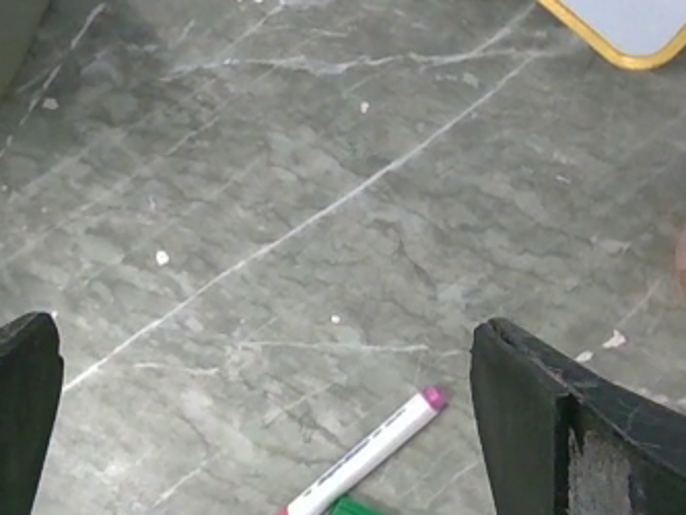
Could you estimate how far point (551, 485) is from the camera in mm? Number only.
110
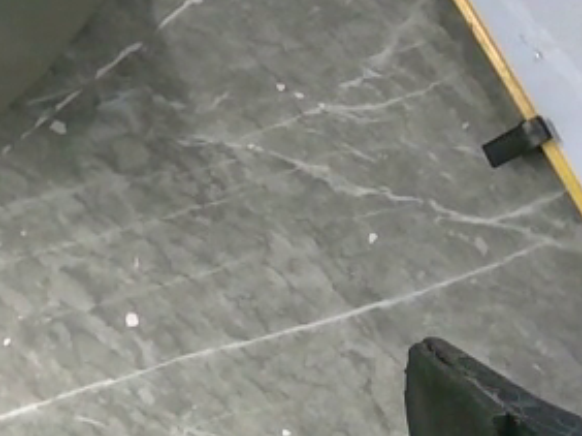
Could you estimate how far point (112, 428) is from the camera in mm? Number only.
409
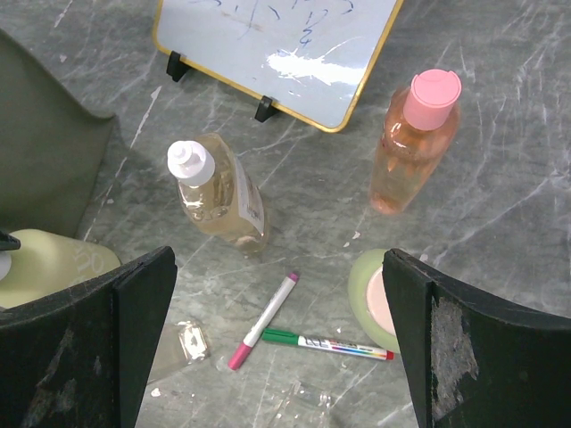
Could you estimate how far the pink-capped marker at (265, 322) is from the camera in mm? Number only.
386
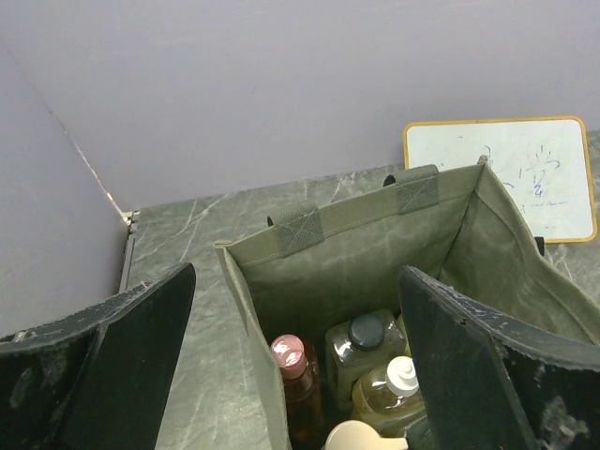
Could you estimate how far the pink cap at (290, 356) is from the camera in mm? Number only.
317
